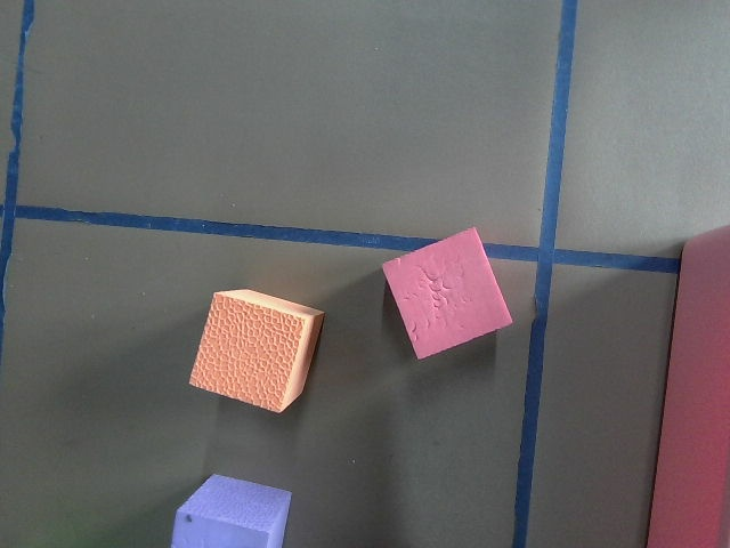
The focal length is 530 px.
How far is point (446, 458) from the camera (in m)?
0.368
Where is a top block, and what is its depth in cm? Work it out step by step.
Location: (449, 301)
Edge pixels: (428, 246), (465, 341)
Size in pixels = √((465 − 428)² + (341 − 246)²) = 102 px
True size ≈ 6.1 cm
Distance from the camera = focal length × true size ÷ size in pixels = 530 × 6.1 ÷ 102 = 31.7 cm
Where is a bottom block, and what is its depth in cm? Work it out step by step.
Location: (232, 513)
Edge pixels: (177, 511), (288, 511)
Size in pixels = 288 − 177 = 111 px
True size ≈ 7.3 cm
Distance from the camera = focal length × true size ÷ size in pixels = 530 × 7.3 ÷ 111 = 34.9 cm
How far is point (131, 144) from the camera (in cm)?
39.2
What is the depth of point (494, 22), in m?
0.366
